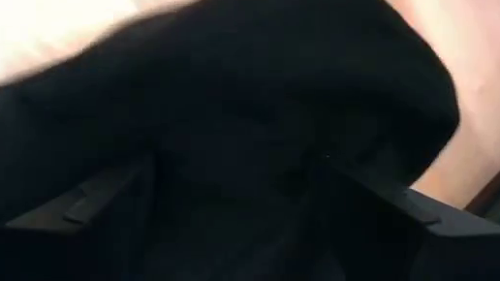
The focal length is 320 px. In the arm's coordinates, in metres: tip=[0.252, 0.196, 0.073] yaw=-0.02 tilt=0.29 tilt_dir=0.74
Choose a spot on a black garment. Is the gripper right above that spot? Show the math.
Black garment: pixel (278, 79)
Spot straight below the gripper: (212, 133)
Gap right in the image ≈ 0.033 m
Gap up in the image ≈ 0.025 m
Image right, in the arm's axes = (cos(yaw), sin(yaw)) = (cos(-0.02), sin(-0.02)) = (1.000, -0.020)
Image up, in the arm's axes = (-sin(yaw), cos(yaw)) = (0.020, 1.000)
Move = gap right × image right + gap up × image up = 0.033 × (1.000, -0.020) + 0.025 × (0.020, 1.000) = (0.034, 0.024) m
New position = tip + move = (0.252, 0.196) + (0.034, 0.024) = (0.286, 0.220) m
Distance to move = √(0.034² + 0.024²) = 0.042 m
Lined up (within 0.02 m)? 0.042 ≥ 0.02, so no
